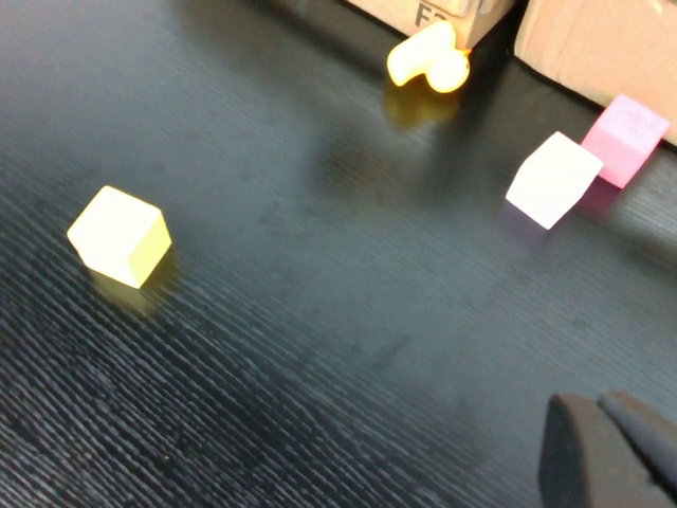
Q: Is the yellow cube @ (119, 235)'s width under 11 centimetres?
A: Yes
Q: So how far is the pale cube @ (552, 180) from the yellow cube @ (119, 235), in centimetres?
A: 24.6 centimetres
